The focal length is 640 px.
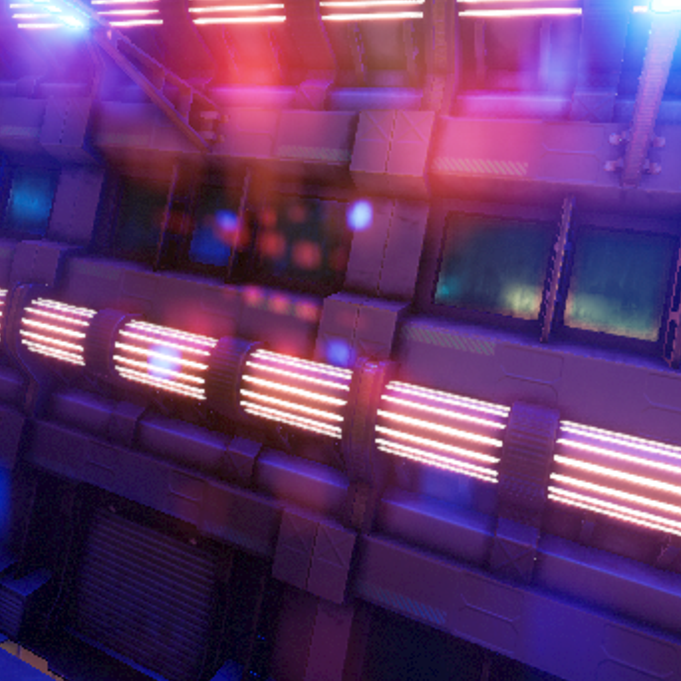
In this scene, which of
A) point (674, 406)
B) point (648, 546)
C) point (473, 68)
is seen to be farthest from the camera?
point (473, 68)

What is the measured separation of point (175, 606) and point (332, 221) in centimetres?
550

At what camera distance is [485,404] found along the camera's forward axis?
651 cm

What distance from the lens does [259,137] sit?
7809 mm

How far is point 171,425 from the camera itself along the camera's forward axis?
8.50 meters

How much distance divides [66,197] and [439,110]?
5.86 meters

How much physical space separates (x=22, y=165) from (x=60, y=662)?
751 centimetres

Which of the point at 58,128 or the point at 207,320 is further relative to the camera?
the point at 58,128

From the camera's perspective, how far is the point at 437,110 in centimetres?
712

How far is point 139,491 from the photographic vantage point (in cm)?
821

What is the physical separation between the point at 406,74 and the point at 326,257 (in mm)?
2472

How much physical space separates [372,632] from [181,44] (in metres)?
7.84

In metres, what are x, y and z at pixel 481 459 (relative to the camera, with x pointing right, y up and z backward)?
(1.29, -1.09, -6.34)

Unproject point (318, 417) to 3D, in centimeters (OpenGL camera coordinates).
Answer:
(-27, -79, -690)

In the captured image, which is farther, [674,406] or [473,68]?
[473,68]

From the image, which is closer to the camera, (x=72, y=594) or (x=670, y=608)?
(x=670, y=608)

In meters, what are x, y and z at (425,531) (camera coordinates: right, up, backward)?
(0.88, -2.03, -7.30)

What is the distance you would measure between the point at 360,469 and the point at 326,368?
44.9 inches

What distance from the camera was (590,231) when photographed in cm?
723

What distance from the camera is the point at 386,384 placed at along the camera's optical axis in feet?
22.1

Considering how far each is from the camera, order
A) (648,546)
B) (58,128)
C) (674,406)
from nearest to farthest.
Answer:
(674,406) → (648,546) → (58,128)

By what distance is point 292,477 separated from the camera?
25.7 feet

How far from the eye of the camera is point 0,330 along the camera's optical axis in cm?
834
